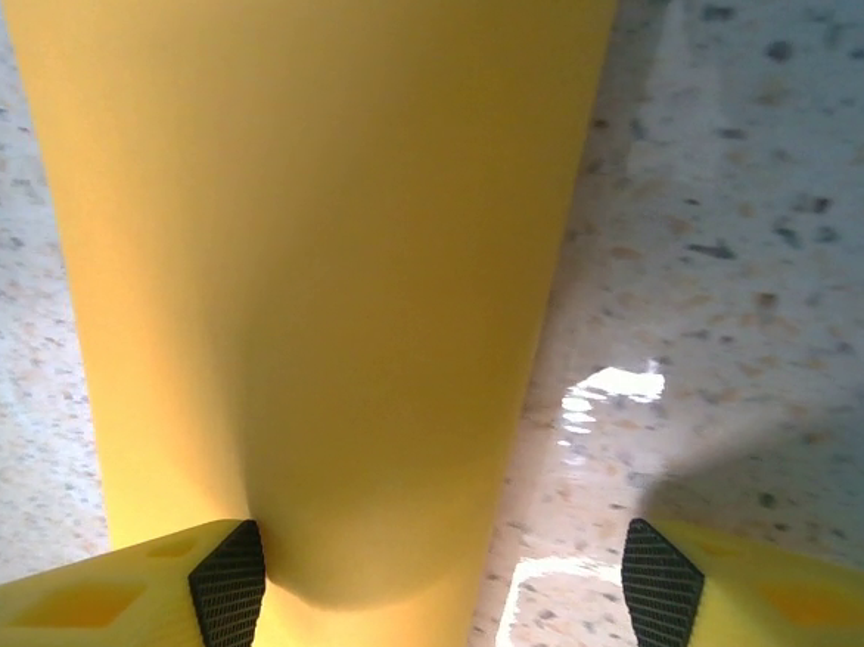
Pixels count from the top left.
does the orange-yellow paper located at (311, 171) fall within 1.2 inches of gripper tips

No.

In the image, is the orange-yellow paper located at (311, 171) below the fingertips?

No.

